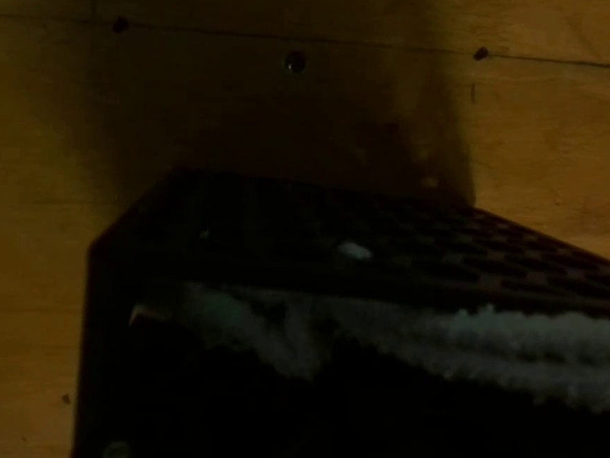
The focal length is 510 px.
Q1. Range to point (278, 31)? (in cm) Roughly is fine. Reply in plain English.
A1. 21 centimetres from the camera.

Q2. Range to point (414, 31)? (in cm) Roughly is fine. Reply in plain English.
A2. 21 centimetres from the camera.

Q3. Range to point (112, 166)? (in cm) Roughly is fine. Reply in plain English.
A3. 21 centimetres from the camera.

Q4. Range to point (403, 190)? (in cm) Roughly is fine. Reply in plain English.
A4. 23 centimetres from the camera.

